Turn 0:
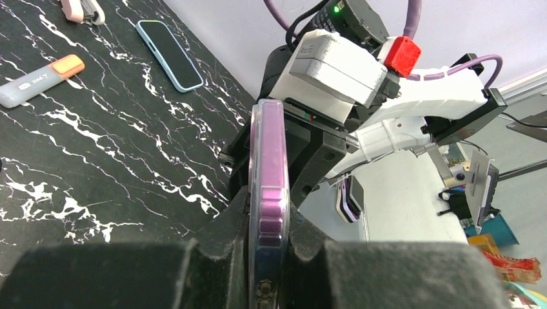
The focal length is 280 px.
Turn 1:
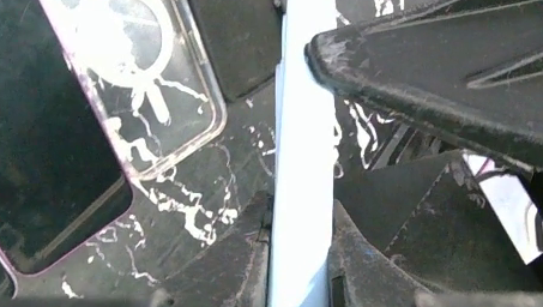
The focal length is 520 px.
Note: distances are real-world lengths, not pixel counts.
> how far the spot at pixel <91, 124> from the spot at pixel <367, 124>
25.4 centimeters
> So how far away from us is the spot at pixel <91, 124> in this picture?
27.1 centimeters
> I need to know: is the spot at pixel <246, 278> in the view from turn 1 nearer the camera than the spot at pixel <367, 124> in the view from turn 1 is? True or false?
True
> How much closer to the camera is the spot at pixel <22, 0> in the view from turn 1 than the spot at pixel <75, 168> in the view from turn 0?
9.4 centimeters
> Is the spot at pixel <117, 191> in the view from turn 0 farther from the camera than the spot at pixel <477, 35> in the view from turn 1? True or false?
True
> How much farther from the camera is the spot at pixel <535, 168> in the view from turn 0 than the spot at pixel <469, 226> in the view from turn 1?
212.4 centimeters
